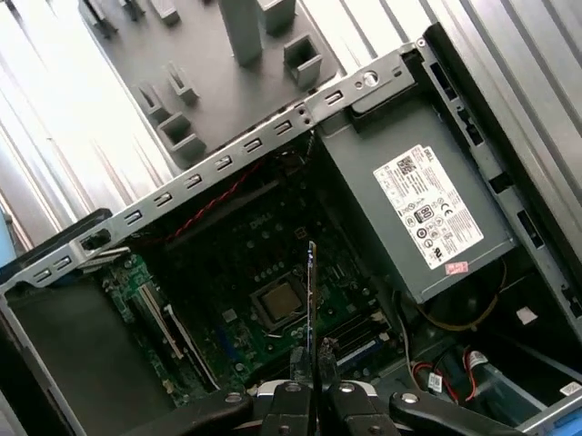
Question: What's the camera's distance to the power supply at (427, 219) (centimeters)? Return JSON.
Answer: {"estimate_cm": 24.2}

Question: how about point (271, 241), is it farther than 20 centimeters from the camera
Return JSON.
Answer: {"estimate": true}

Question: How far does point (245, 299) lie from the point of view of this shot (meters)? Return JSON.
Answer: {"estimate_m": 0.382}

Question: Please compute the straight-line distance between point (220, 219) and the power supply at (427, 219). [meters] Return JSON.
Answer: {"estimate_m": 0.139}

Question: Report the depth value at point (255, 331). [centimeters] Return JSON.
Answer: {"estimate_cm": 38.3}

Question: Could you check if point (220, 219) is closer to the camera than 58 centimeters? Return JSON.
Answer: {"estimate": true}

